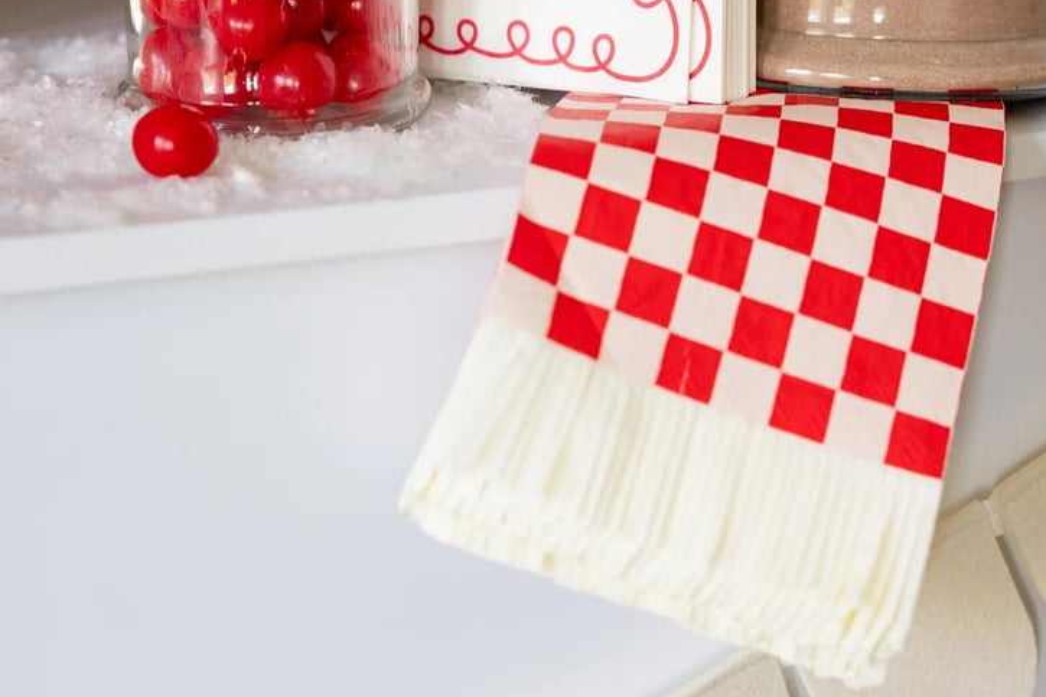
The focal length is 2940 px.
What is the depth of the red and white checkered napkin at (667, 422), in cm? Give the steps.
Opposite edges: (988, 100), (791, 665)
Actual span: about 14.1 cm
Span in the image = sqrt((988 - 791)^2 + (665 - 100)^2) = 598 px
Depth = focal length * actual span / span in the image = 2940 * 14.1 / 598 = 69.3 cm
